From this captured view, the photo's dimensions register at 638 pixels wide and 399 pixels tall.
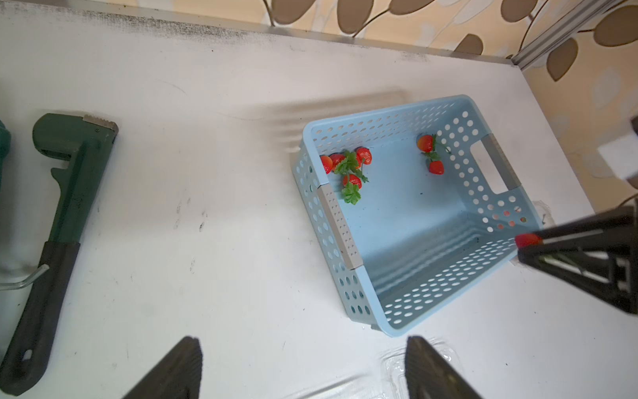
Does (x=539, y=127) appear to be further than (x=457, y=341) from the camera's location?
Yes

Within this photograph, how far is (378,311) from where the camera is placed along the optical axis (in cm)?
24.8

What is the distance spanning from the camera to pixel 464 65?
1.957 feet

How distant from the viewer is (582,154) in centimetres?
65.4

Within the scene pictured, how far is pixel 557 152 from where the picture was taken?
619mm

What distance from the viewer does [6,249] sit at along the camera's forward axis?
0.683ft

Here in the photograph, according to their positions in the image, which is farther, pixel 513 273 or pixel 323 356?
pixel 513 273

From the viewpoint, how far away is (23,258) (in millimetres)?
211

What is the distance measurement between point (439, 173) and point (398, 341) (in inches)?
9.80

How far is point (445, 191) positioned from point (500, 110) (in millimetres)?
293

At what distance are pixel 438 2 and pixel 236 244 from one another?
535mm

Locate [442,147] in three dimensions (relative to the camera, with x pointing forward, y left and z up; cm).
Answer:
(45.0, -20.2, 8.0)

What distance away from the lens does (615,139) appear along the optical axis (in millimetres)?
608

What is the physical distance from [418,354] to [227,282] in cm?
22.6

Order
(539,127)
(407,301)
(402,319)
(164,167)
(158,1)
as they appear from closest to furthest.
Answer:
1. (402,319)
2. (164,167)
3. (407,301)
4. (158,1)
5. (539,127)

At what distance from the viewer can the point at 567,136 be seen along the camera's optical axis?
67.2cm

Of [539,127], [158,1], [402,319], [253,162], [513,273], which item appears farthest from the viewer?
[539,127]

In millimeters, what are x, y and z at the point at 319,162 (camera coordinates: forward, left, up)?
(274, 1, 36)

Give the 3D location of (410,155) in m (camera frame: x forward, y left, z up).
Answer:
(0.431, -0.144, 0.066)

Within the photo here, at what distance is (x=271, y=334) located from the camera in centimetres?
27.1

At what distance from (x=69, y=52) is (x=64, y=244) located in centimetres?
21.3
